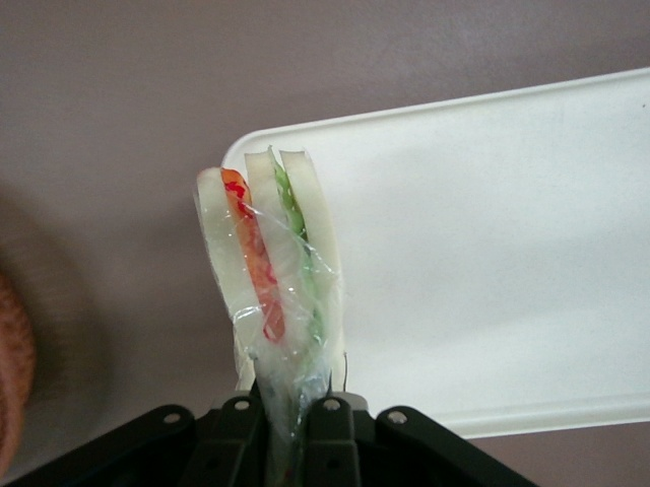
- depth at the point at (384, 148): 27.0cm
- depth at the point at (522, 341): 30.8cm
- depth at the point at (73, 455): 9.5cm
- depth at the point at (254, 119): 27.0cm
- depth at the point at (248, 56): 25.8cm
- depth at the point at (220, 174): 16.9cm
